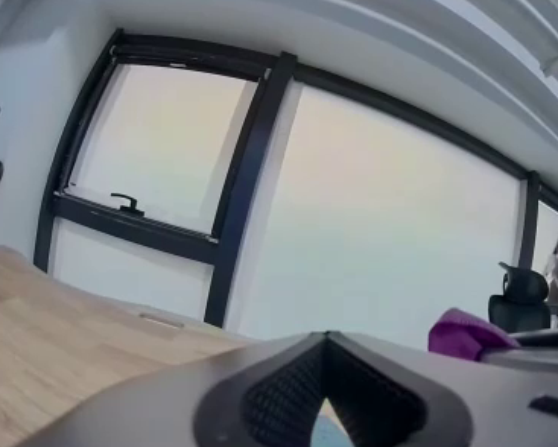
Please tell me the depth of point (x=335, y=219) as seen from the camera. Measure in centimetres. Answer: approx. 94.1 cm
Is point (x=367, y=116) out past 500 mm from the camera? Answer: yes
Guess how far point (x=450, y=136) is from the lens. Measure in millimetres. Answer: approx. 938 mm
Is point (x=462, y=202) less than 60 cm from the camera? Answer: no
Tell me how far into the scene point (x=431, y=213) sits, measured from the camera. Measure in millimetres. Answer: approx. 955 mm
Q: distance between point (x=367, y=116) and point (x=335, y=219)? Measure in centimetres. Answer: approx. 52.0 cm
